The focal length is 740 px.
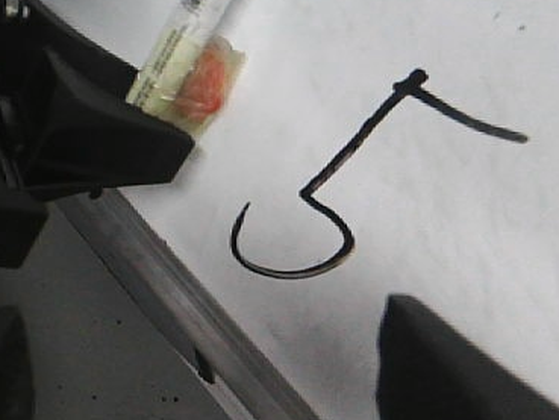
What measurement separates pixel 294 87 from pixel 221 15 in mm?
41

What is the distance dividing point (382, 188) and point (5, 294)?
1.147 metres

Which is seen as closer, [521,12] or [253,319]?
[521,12]

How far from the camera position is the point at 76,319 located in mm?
1264

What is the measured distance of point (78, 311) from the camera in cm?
126.7

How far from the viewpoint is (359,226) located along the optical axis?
10.24 inches

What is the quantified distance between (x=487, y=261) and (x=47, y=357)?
3.731 feet

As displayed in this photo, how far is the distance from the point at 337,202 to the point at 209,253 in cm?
6.1

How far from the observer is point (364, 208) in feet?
0.846

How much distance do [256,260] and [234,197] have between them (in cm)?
2.5

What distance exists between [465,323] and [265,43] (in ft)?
0.383

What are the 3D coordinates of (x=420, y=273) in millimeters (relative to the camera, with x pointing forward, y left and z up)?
(252, -46, -21)

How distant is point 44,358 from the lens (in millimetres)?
1254

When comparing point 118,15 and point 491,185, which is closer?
point 491,185

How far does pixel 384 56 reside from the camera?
245mm

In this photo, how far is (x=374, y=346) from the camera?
265mm

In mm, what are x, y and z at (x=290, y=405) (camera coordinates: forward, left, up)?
(285, -3, -72)

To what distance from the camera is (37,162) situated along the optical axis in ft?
0.728

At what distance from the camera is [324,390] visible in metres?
0.278

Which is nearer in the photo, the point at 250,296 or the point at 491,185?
the point at 491,185

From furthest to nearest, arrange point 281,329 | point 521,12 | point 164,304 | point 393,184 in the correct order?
point 164,304 > point 281,329 > point 393,184 > point 521,12

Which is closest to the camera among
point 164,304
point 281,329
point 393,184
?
point 393,184

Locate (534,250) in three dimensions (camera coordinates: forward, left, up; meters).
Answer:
(0.233, -0.075, -0.012)
